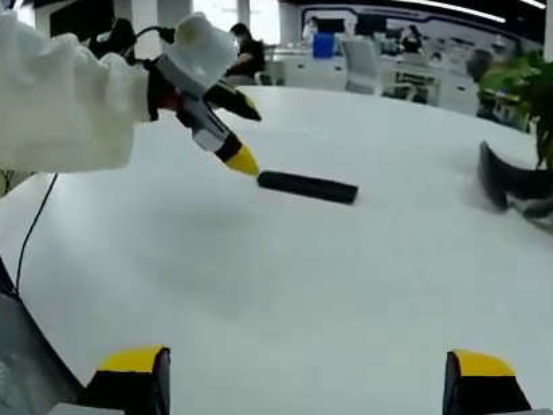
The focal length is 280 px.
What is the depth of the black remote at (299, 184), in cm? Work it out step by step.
Real span ≈ 15.2 cm
Opposite edges: (259, 177), (356, 195)
Span in pixels = sqrt((356 - 259)^2 + (195 - 177)^2) = 99 px
Depth = focal length * real span / span in pixels = 280 * 15.2 / 99 = 43.0 cm
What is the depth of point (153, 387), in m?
0.071
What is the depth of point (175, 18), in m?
2.791
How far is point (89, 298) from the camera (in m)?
0.244
